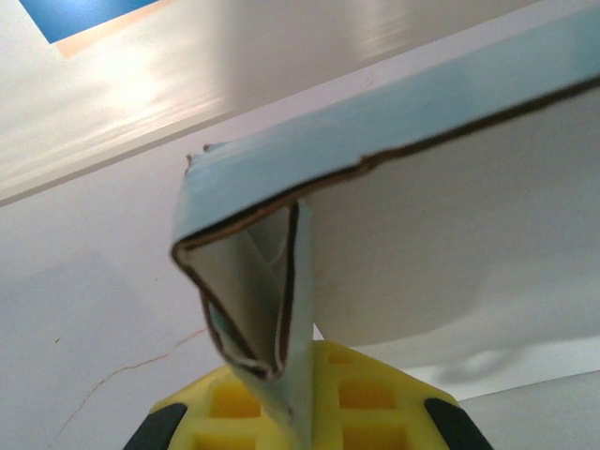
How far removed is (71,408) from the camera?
0.190 meters

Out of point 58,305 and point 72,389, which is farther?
point 58,305

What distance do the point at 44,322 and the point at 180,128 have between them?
27.4 cm

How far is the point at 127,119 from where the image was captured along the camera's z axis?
0.433m

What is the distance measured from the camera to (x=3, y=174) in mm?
446

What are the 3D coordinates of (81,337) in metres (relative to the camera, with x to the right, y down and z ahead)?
(-0.137, 0.071, 0.227)

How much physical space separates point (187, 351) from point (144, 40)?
1.127 feet

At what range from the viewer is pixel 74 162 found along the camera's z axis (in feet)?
1.483

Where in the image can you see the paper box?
(441,225)

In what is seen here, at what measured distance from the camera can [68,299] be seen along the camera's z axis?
261 mm

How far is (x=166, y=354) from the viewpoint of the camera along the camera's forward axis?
19.7cm

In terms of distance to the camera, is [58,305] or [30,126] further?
[30,126]

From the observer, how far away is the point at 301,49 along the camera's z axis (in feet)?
1.383

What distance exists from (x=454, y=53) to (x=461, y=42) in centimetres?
2.8

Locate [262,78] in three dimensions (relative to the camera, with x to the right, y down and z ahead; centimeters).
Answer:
(-4.5, -17.2, 43.3)

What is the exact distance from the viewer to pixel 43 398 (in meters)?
0.200

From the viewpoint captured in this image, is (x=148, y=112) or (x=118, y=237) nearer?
(x=118, y=237)

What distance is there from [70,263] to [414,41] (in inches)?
16.99
